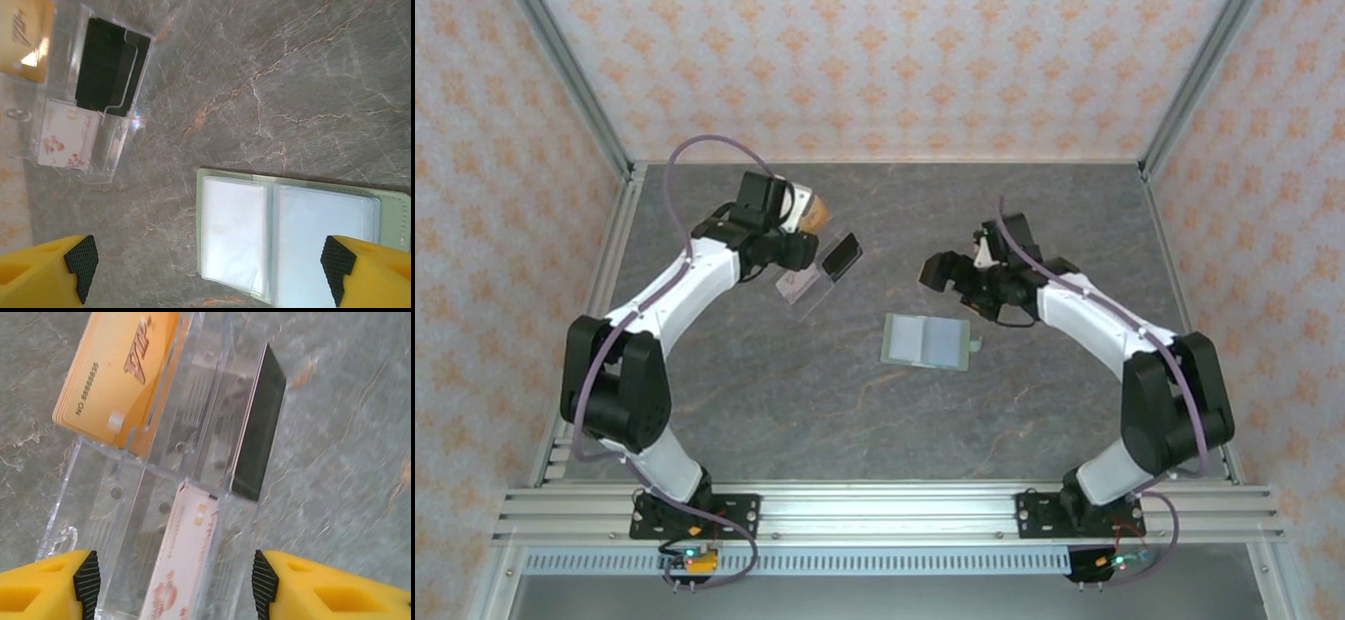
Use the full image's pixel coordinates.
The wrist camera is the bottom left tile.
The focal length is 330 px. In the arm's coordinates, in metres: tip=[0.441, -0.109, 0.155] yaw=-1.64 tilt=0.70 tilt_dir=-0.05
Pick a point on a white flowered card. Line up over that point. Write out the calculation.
White flowered card: pixel (180, 577)
Where the gripper would land: (180, 548)
Gap right in the image: about 0.000 m
Gap up in the image: about -0.015 m
Image right, in the arm's axes = (cos(yaw), sin(yaw)) = (cos(-1.64), sin(-1.64)) = (-0.069, -0.998)
Image up, in the arm's axes = (-sin(yaw), cos(yaw)) = (0.998, -0.069)
Move = gap right * image right + gap up * image up = 0.000 * (-0.069, -0.998) + (-0.015) * (0.998, -0.069) = (-0.015, 0.001) m
Goal = tip + move = (0.441, -0.109) + (-0.015, 0.001) = (0.426, -0.108) m
Length of the move = sqrt((-0.015)^2 + 0.001^2) = 0.015 m
Lined up already (within 0.02 m)? 0.015 < 0.02, so yes
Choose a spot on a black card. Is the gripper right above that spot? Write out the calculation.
Black card: pixel (259, 425)
Where the gripper would land: (180, 548)
Gap right in the image: about 0.051 m
Gap up in the image: about 0.073 m
Image right, in the arm's axes = (cos(yaw), sin(yaw)) = (cos(-1.64), sin(-1.64)) = (-0.069, -0.998)
Image up, in the arm's axes = (-sin(yaw), cos(yaw)) = (0.998, -0.069)
Move = gap right * image right + gap up * image up = 0.051 * (-0.069, -0.998) + 0.073 * (0.998, -0.069) = (0.069, -0.056) m
Goal = tip + move = (0.441, -0.109) + (0.069, -0.056) = (0.510, -0.165) m
Length of the move = sqrt(0.069^2 + (-0.056)^2) = 0.089 m
Lined up (within 0.02 m)? 0.089 >= 0.02, so no
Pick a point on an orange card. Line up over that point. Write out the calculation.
Orange card: pixel (116, 366)
Where the gripper would land: (180, 548)
Gap right in the image: about -0.027 m
Gap up in the image: about 0.083 m
Image right, in the arm's axes = (cos(yaw), sin(yaw)) = (cos(-1.64), sin(-1.64)) = (-0.069, -0.998)
Image up, in the arm's axes = (-sin(yaw), cos(yaw)) = (0.998, -0.069)
Move = gap right * image right + gap up * image up = -0.027 * (-0.069, -0.998) + 0.083 * (0.998, -0.069) = (0.085, 0.021) m
Goal = tip + move = (0.441, -0.109) + (0.085, 0.021) = (0.526, -0.088) m
Length of the move = sqrt(0.085^2 + 0.021^2) = 0.088 m
Lined up already (within 0.02 m)? 0.088 >= 0.02, so no
